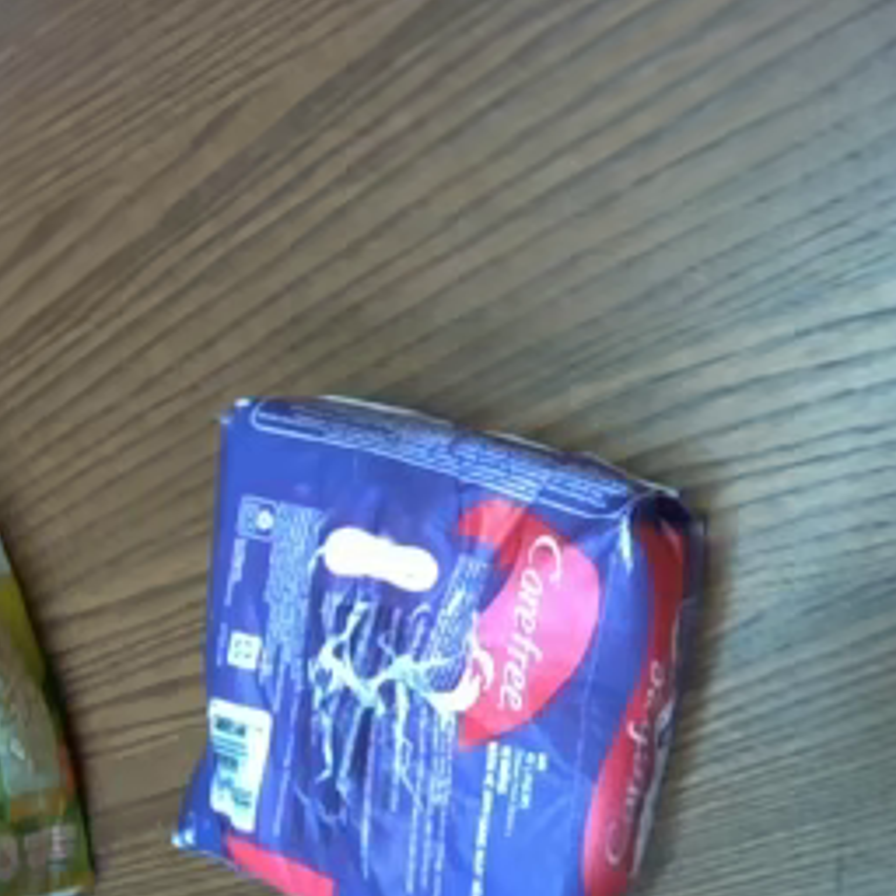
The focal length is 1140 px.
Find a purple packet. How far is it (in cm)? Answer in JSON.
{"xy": [449, 607], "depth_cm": 26.6}
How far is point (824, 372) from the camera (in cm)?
29.1
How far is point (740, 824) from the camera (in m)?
0.310
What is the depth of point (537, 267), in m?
0.314
